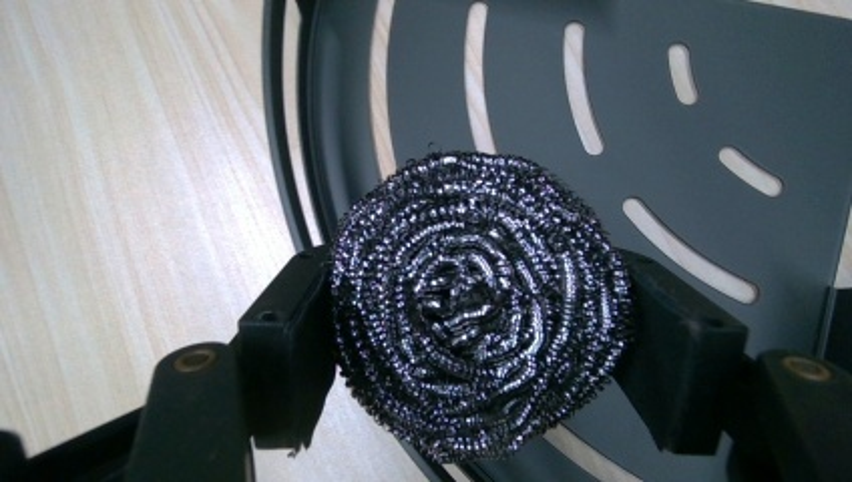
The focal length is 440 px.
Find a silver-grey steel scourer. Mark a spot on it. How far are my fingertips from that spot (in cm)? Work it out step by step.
Where the fingertips would meet: pixel (459, 266), depth ≈ 11.2 cm
Silver-grey steel scourer: pixel (481, 284), depth ≈ 7.6 cm
Forward = object depth - fingertip depth = 7.6 - 11.2 = -3.6 cm
Right of the fingertips ≈ 0.1 cm
Down from the fingertips ≈ 0.1 cm
Straight-line distance = √(forward² + right² + down²) = √((-3.6)² + 0.1² + 0.1²) = 3.6 cm
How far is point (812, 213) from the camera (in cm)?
15.7
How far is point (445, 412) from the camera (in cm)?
7.6
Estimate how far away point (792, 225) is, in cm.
15.8
